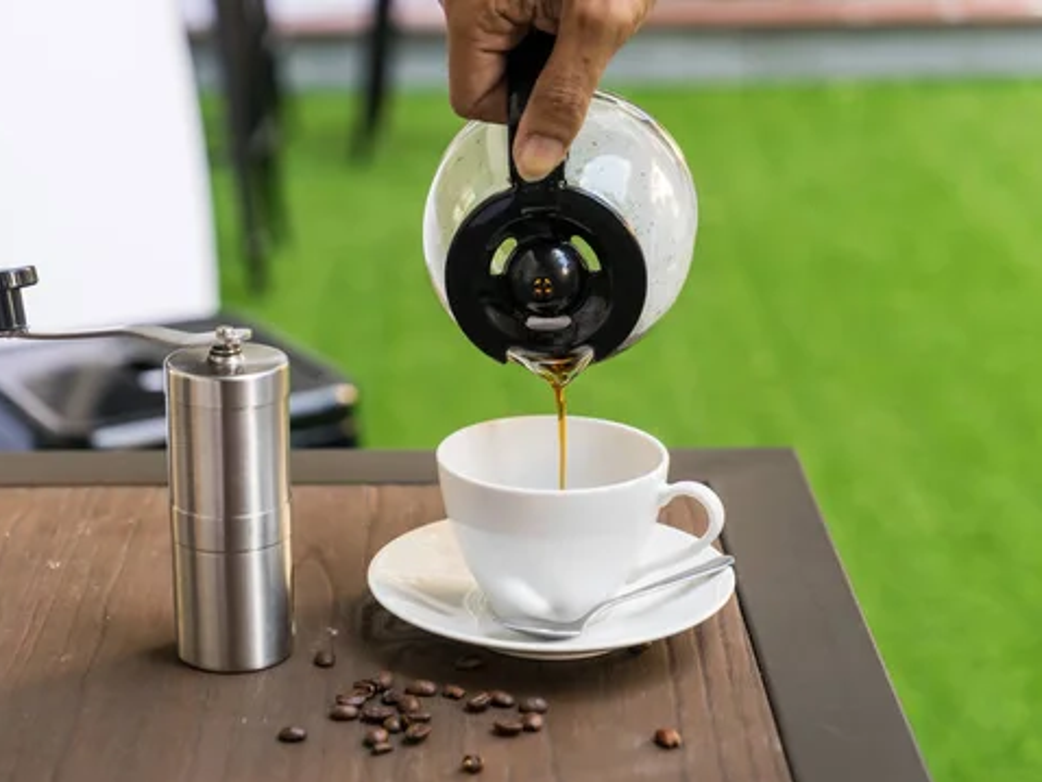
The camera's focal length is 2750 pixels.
Judging from the image, the stainless steel coffee grinder is about 19 centimetres long.
To fit around the stainless steel coffee grinder, the fingers should spread 5 centimetres.
The white ceramic cup is approximately 8 centimetres in width.
The physical length of the white saucer comes to roughly 15 centimetres.
